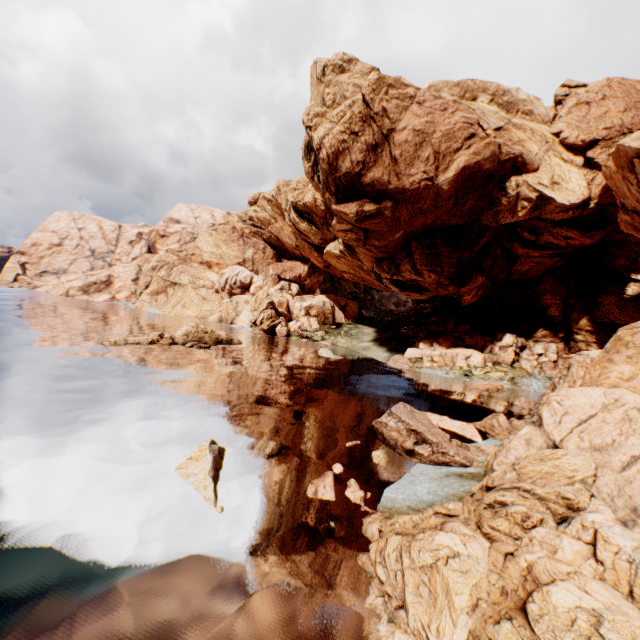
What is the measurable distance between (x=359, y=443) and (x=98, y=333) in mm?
36982

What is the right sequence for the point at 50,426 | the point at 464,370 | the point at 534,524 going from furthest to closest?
1. the point at 464,370
2. the point at 50,426
3. the point at 534,524

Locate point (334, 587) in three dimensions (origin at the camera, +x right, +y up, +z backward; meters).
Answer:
(0.38, -7.04, -8.42)

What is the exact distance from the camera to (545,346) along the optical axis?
44.4 meters

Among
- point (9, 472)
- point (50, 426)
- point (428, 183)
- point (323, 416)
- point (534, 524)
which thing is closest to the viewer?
point (534, 524)

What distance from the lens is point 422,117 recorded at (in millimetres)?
32625

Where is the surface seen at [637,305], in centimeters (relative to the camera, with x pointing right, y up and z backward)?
(3984, 182, -4016)

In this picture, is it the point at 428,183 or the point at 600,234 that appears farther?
the point at 600,234

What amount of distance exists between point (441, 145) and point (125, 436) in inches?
1407

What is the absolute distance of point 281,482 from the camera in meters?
12.9

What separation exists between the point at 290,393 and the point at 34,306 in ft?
192

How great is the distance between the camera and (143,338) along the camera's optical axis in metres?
36.3

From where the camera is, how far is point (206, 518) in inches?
406

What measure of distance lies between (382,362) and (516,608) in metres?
40.8

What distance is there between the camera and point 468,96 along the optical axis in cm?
4247

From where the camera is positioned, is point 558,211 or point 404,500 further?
point 558,211

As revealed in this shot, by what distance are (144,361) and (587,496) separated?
30.8m

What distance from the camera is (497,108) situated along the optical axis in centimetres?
4294

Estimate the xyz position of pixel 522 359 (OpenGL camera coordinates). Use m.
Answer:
(28.52, -5.56, -45.06)

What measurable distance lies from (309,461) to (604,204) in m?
41.7

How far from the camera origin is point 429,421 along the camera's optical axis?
18.6 m

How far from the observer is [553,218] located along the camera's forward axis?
119ft

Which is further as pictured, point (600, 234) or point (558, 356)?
point (558, 356)
